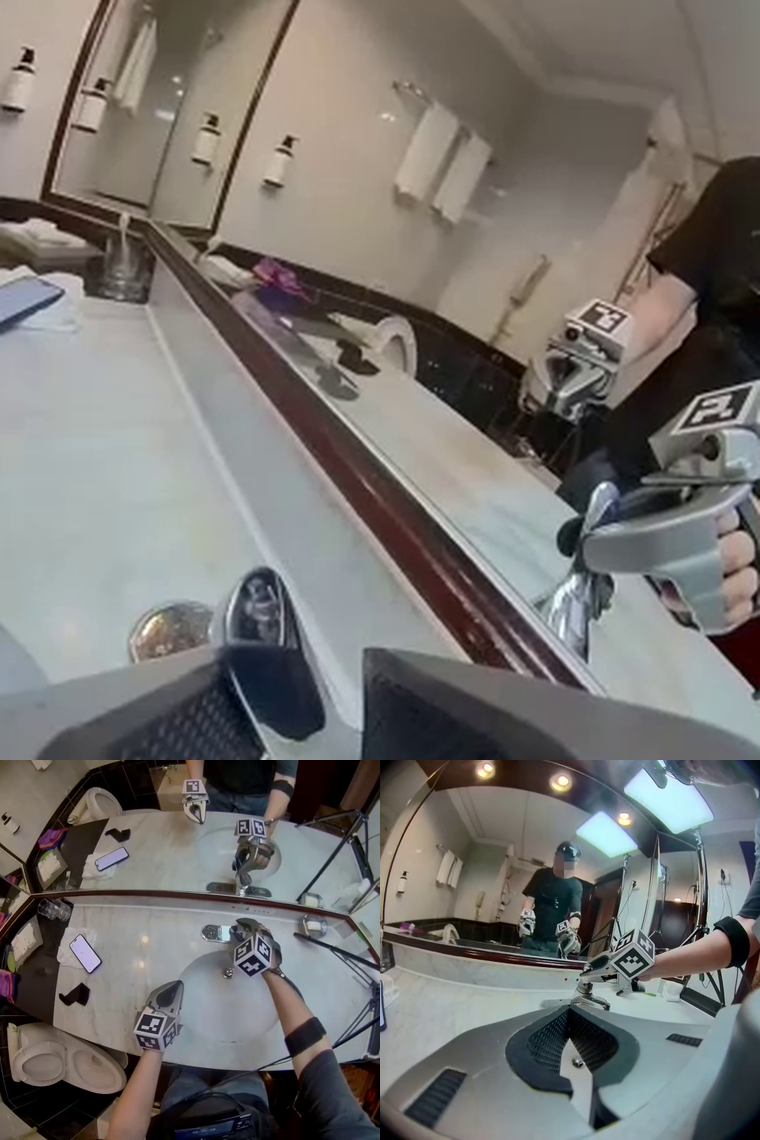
Q: Going by depth from the camera, is point (13, 353) the nearer one relative to point (534, 214)? Write 1 for yes and 0 for no.
A: 1
Q: how far away is point (576, 186) from the camera in this shot
A: 60.4 inches
Q: How far are point (385, 545) and point (534, 214) from each other?
A: 69.6 inches
